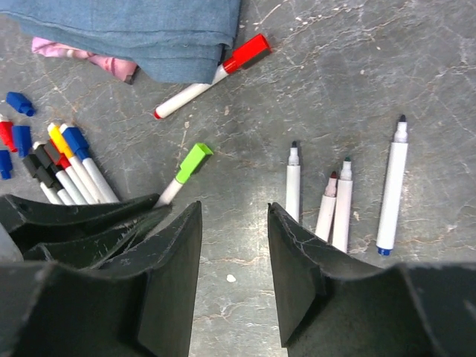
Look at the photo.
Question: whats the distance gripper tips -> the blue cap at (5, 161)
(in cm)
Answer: The distance from the fingertips to the blue cap at (5, 161) is 31.5 centimetres.

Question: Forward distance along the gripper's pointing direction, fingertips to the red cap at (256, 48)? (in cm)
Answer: Along the gripper's pointing direction, the red cap at (256, 48) lies ahead of the fingertips by 10.6 centimetres.

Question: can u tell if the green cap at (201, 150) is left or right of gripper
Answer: Relative to my fingers, the green cap at (201, 150) is on my left.

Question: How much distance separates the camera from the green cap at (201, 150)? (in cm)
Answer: Measured from the camera, the green cap at (201, 150) is 21.7 centimetres away.

